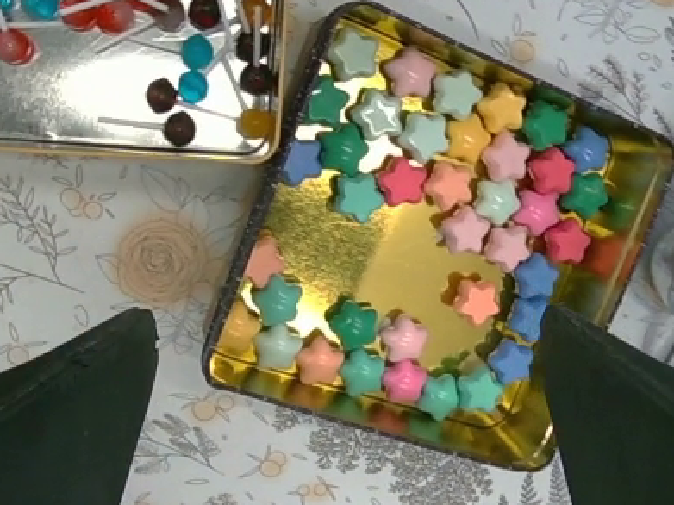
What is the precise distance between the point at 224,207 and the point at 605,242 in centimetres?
18.6

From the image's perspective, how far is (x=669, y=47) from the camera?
0.347 m

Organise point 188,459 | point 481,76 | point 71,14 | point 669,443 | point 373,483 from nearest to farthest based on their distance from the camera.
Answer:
point 669,443 < point 71,14 < point 481,76 < point 188,459 < point 373,483

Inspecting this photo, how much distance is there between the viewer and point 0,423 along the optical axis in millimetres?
85

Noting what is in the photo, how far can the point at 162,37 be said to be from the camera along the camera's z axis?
28.9 centimetres

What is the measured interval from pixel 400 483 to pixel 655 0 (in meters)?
0.288

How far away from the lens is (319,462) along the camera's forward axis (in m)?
0.356

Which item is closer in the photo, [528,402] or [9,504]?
[9,504]

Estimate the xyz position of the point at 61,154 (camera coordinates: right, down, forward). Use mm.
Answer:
(-119, -43, 294)

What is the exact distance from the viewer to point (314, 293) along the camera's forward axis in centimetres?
33.3

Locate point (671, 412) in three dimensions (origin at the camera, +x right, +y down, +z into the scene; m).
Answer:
(0.044, 0.021, 0.087)

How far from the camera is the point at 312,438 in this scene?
0.353 meters

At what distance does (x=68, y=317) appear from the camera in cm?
31.4

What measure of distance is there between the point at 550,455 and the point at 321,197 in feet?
0.535

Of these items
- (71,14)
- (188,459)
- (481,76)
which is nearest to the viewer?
(71,14)

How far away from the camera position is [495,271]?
0.347m

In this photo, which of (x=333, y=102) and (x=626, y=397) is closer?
(x=626, y=397)

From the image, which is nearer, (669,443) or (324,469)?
(669,443)

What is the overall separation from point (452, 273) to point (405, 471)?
0.113m

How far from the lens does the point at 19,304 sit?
0.308 m

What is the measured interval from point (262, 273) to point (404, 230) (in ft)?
0.244

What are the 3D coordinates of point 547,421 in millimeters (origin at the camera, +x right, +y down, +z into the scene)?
(102, 82, 328)

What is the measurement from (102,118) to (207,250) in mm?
75
